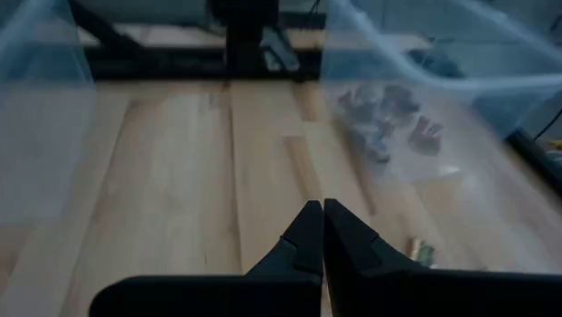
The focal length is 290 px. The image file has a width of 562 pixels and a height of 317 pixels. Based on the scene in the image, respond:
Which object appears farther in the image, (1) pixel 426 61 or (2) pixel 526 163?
(1) pixel 426 61

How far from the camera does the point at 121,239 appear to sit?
10.55 inches

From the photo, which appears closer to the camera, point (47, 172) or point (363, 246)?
point (363, 246)

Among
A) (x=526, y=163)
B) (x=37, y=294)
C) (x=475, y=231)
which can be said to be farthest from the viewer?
(x=526, y=163)

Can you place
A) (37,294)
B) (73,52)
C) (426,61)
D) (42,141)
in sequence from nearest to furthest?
(37,294), (42,141), (73,52), (426,61)

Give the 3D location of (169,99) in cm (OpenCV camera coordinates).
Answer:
(-15.6, -8.3, 41.4)

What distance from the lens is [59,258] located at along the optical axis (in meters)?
0.252

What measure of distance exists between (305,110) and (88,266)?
0.308 metres

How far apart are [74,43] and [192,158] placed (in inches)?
7.62

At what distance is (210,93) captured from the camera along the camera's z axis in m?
0.431

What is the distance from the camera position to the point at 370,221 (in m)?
0.304

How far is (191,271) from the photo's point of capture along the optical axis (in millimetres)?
254

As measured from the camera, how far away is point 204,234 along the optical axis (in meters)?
0.279

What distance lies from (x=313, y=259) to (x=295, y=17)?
0.643 meters

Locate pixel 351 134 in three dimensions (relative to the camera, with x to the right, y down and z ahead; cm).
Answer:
(9.0, -3.0, 37.1)

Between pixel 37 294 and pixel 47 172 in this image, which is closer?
pixel 37 294

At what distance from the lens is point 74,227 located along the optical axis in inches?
10.70

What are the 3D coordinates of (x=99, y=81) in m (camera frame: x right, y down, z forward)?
(-0.262, -0.110, 0.428)

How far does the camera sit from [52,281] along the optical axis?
0.239m

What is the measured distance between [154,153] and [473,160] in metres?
0.403

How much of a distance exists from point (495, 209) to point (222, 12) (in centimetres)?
41.2

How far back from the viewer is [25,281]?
9.36 inches

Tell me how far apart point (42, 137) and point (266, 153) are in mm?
218
